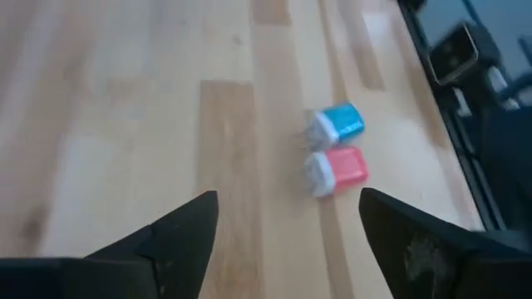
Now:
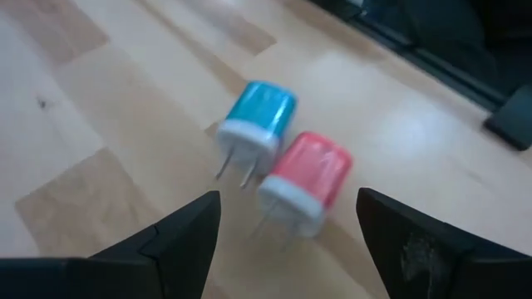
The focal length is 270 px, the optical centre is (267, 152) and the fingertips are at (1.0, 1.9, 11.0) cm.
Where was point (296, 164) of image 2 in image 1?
[338, 158]
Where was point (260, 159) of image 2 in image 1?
[322, 143]
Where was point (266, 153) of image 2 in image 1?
[328, 142]
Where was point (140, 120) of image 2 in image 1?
[277, 80]
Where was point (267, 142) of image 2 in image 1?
[332, 137]
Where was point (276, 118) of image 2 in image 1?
[345, 129]
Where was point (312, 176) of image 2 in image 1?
[341, 169]
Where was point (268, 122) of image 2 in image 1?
[339, 128]
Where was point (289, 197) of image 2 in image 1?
[323, 168]
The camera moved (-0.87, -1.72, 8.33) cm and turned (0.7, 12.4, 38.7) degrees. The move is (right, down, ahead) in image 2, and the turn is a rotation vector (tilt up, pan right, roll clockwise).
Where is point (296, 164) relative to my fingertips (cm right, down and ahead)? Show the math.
Match in image 1: (338, 158)
Lens distortion: small
With the camera's turn undone = (338, 158) rotated by (-0.7, -12.4, -38.7) degrees = (272, 135)
Parallax in y = 135 - 164 = -29 px
Pixels from centre = 135 - 152 = -17 px
Depth = (focal length * move down - pixels from centre * move ahead) / parallax = (270 * (-1.72) - (-17) * 8.33) / (-29) = (-464.4 - (-141.61)) / (-29) = -322.79 / (-29) = 11.1 cm
Right of the camera = (x - centre x) * depth / focal length = (296 - 267) * 11.1 / 270 = 1.2 cm
Down from the camera = (y - centre y) * depth / focal length = (164 - 152) * 11.1 / 270 = 0.5 cm
Offset = (right, down, depth) - fingertips = (1.2, 0.5, 11.1) - (1.0, 1.9, 11.0) = (0.2, -1.4, 0.1) cm
If I closed now, would that point be between the fingertips? maybe
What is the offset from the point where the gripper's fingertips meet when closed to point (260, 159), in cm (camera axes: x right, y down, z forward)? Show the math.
Match in image 1: (322, 143)
Lens distortion: small
With the camera's turn undone = (322, 143) rotated by (-0.7, -12.4, -38.7) degrees = (251, 133)
Parallax in y = 133 - 159 = -26 px
Pixels from centre = 133 - 152 = -19 px
Depth = (focal length * move down - pixels from centre * move ahead) / parallax = (270 * (-1.72) - (-19) * 8.33) / (-26) = (-464.4 - (-158.27)) / (-26) = -306.13 / (-26) = 11.8 cm
Right of the camera = (x - centre x) * depth / focal length = (260 - 267) * 11.8 / 270 = -0.3 cm
Down from the camera = (y - centre y) * depth / focal length = (159 - 152) * 11.8 / 270 = 0.3 cm
Offset = (right, down, depth) - fingertips = (-0.3, 0.3, 11.8) - (1.0, 1.9, 11.0) = (-1.3, -1.6, 0.8) cm
If I closed now, would that point be between the fingertips? maybe
